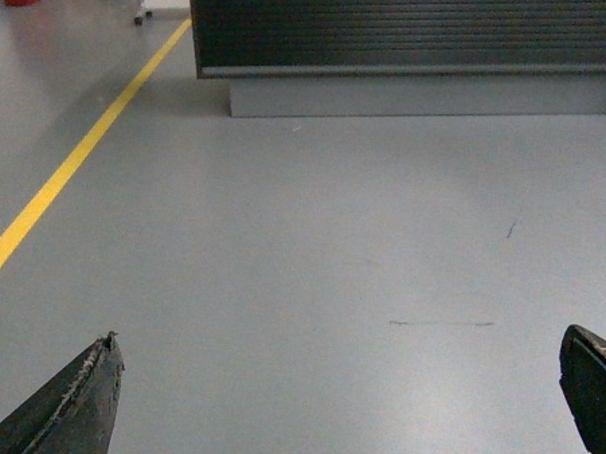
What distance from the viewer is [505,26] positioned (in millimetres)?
1618

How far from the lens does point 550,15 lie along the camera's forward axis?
5.266ft

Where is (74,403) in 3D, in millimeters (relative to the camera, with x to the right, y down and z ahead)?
(-34, 27, 80)

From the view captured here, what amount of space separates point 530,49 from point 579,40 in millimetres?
148

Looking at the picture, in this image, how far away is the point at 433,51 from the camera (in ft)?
5.418

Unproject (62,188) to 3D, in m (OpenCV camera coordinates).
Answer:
(-0.610, -0.098, 1.347)

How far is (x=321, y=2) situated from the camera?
5.172 ft

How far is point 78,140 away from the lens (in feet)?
5.328

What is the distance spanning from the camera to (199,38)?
161.9cm

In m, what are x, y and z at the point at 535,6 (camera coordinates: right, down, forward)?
(0.684, -0.653, 1.591)

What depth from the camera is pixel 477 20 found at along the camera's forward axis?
1.608 m

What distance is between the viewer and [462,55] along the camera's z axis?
5.447 feet

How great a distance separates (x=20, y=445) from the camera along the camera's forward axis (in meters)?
0.071

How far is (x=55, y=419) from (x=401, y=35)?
1.698m
